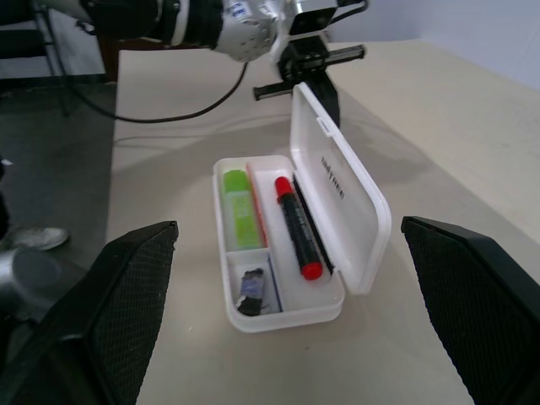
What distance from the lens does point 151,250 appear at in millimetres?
80

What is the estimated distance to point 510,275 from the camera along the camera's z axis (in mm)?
63

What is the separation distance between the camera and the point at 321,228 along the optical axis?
0.966ft

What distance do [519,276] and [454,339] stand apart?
0.02 metres

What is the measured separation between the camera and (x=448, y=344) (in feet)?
0.25

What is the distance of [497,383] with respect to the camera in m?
0.06

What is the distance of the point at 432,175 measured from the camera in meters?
0.40

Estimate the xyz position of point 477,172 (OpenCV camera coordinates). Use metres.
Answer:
(0.262, -0.036, 0.408)

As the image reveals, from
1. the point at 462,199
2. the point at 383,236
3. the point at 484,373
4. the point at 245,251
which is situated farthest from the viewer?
the point at 462,199

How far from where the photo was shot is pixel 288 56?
1.108ft

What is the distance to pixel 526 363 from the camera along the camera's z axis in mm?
58

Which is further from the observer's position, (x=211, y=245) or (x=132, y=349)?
(x=211, y=245)

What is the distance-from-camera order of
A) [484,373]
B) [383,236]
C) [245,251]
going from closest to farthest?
[484,373] → [383,236] → [245,251]

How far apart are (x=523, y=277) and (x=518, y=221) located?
0.35 metres

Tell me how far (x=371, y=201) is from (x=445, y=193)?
8.82 inches

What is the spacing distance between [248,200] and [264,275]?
7.6 cm

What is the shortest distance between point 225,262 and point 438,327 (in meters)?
0.21

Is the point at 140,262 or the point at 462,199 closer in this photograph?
the point at 140,262

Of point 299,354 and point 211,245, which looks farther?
point 211,245

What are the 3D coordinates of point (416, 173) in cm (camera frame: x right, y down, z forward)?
(18.2, -3.5, 40.0)

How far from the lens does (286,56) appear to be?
0.34 meters

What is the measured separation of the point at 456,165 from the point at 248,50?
0.29 meters

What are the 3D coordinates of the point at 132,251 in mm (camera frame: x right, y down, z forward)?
(-29, 11, 72)
